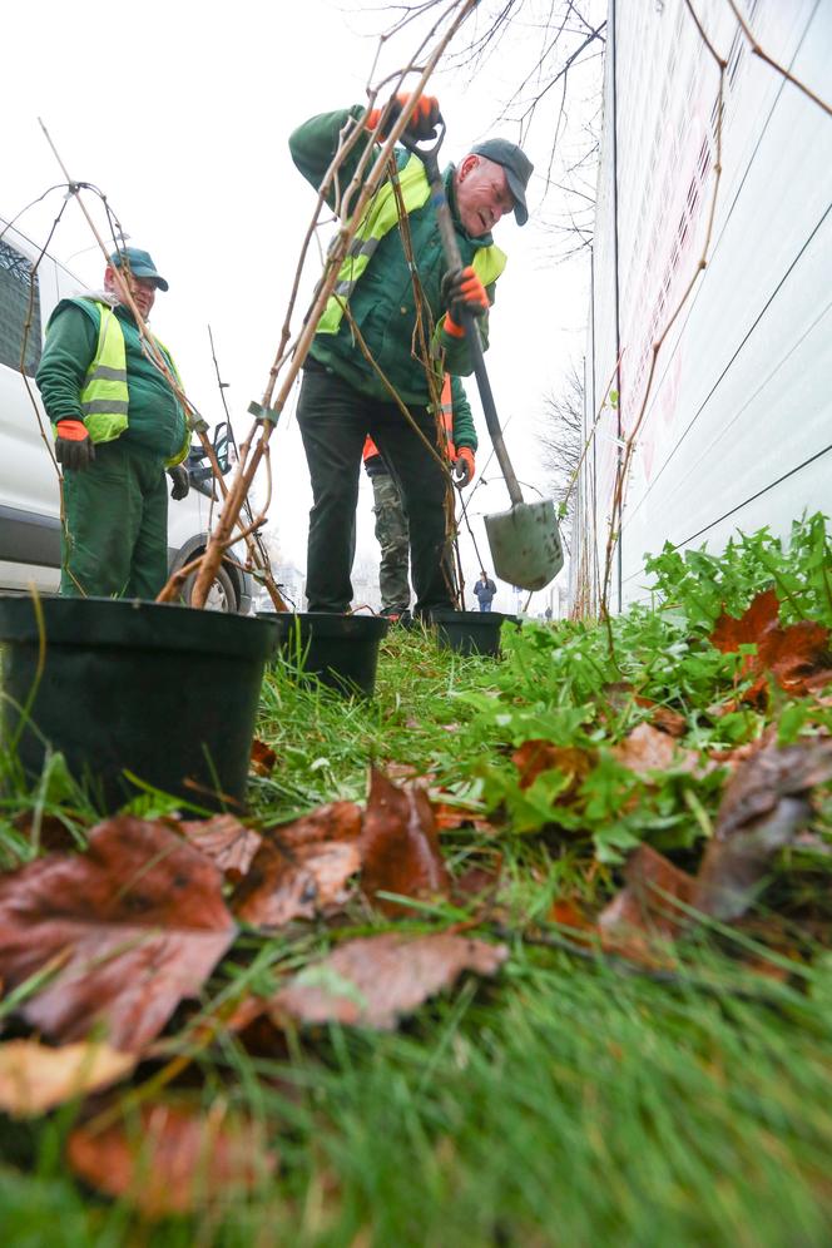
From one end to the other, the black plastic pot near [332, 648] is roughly 0.9ft.
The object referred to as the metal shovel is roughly 4.1ft long.
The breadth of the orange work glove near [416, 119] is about 0.4ft.
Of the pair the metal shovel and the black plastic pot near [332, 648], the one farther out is the metal shovel.
